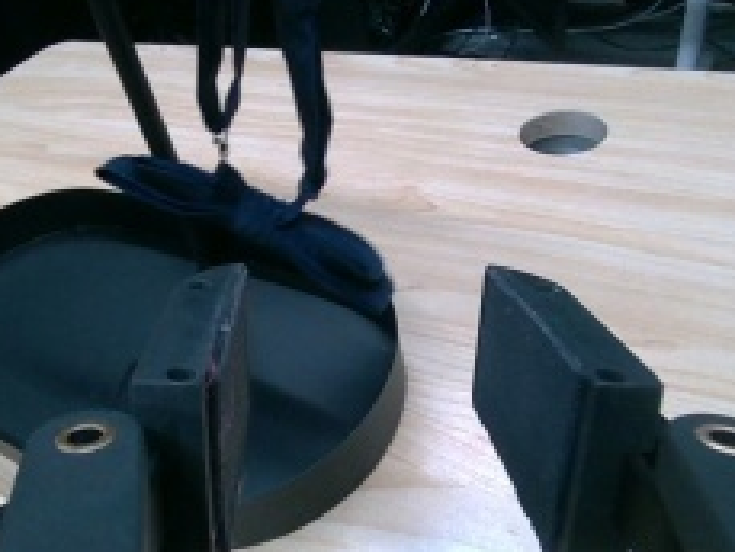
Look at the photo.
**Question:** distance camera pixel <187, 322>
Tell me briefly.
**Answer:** In camera coordinates, pixel <187, 322> has a depth of 86 mm.

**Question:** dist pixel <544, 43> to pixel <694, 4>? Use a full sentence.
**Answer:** The direct distance between pixel <544, 43> and pixel <694, 4> works out to 428 mm.

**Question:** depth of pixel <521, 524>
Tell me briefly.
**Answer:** Pixel <521, 524> appears at a camera distance of 246 mm.

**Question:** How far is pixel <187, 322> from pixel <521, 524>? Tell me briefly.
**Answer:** Going straight from pixel <187, 322> to pixel <521, 524> covers 195 mm.

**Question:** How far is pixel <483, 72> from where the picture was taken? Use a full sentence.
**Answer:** The distance from the camera to pixel <483, 72> comes out to 502 mm.

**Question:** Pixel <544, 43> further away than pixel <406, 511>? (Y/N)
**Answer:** Y

